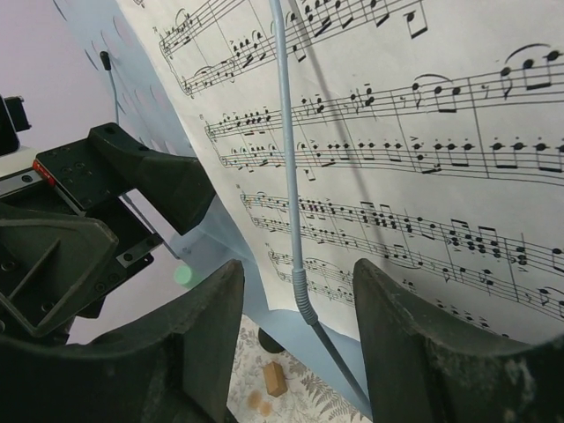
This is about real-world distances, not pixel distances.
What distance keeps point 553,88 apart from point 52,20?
0.876 metres

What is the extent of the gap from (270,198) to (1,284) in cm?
14.1

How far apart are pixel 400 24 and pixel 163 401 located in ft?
0.292

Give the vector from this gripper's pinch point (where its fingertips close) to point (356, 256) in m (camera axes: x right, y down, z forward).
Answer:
(0.025, -0.001, 0.009)

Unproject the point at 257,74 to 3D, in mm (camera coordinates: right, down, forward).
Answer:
(-9, -50, 139)

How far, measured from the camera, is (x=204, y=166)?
224 mm

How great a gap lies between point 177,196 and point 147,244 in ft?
0.150

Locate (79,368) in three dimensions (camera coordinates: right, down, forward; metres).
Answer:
(-0.024, 0.018, 0.045)

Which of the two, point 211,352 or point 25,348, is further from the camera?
point 211,352

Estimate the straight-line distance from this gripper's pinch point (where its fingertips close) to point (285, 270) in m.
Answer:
0.078

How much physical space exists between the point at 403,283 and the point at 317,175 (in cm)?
5.2

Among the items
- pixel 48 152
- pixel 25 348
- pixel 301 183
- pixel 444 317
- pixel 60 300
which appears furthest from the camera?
pixel 48 152

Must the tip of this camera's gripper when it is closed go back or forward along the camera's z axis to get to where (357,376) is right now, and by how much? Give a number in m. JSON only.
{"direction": "forward", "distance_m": 0.040}

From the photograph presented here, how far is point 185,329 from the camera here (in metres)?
0.077

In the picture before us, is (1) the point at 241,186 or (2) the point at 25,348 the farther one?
(1) the point at 241,186

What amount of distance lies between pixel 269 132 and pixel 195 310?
88 mm

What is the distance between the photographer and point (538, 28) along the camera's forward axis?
0.204ft

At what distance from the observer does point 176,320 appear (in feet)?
0.275

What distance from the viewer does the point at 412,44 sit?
0.274ft

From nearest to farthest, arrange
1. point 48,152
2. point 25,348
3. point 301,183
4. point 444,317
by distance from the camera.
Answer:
point 25,348
point 444,317
point 301,183
point 48,152

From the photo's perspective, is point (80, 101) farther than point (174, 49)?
Yes

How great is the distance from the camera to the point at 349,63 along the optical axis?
102 millimetres

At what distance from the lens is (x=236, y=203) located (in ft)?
0.725

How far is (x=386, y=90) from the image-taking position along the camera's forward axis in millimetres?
97

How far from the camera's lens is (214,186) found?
9.09 inches

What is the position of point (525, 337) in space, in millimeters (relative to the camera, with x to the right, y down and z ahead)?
(70, 36, 105)

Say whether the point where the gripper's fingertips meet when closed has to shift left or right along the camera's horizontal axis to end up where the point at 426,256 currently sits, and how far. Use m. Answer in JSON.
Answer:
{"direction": "right", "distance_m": 0.041}
